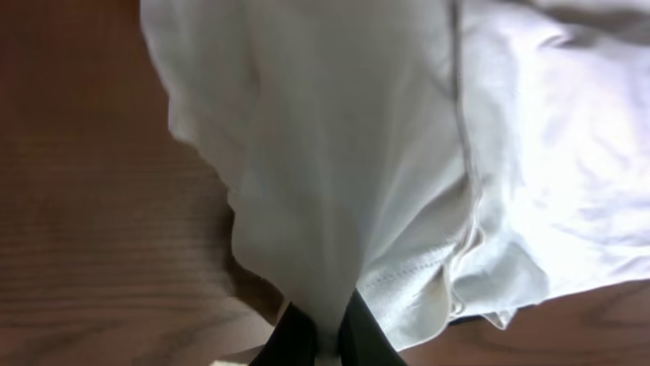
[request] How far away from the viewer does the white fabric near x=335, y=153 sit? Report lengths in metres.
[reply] The camera is 0.167 m from the white fabric near x=335, y=153.
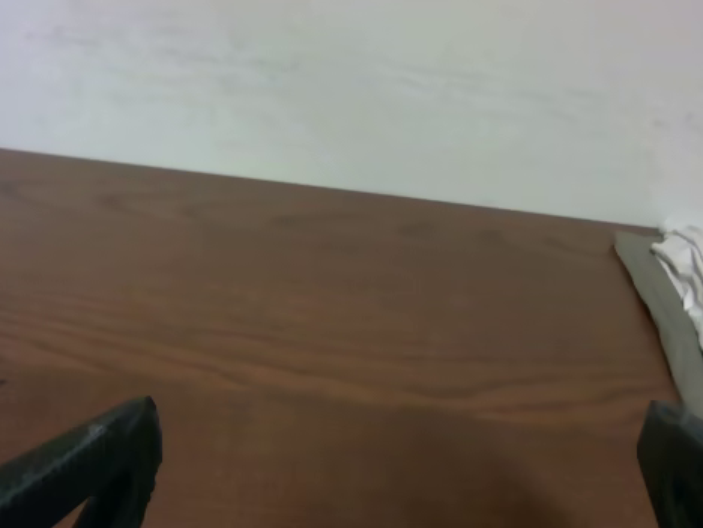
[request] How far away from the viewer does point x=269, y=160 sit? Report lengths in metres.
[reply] The camera is 0.616 m from point x=269, y=160.
